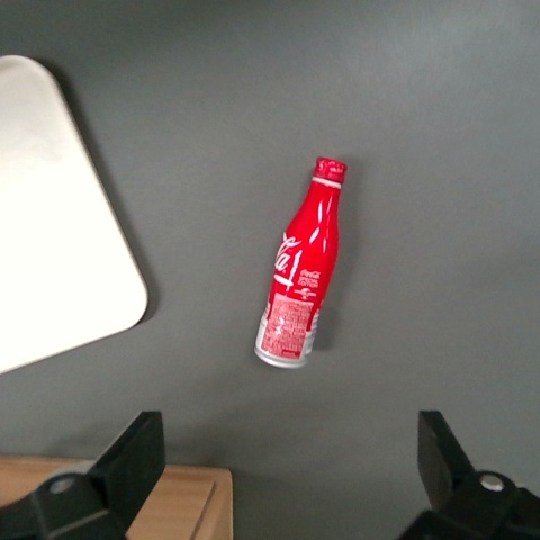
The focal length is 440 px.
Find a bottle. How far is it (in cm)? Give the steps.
Position in the image: (300, 270)
Edge pixels: (275, 366), (335, 160)
Size in the image = sqrt((335 - 275)^2 + (366 - 160)^2) = 215 px
Real size: about 18.7 cm
Depth = focal length * real size / size in the image = 440 * 18.7 / 215 = 38.3 cm
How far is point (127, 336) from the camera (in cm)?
43.7
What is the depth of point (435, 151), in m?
0.394
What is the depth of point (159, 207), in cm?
41.2
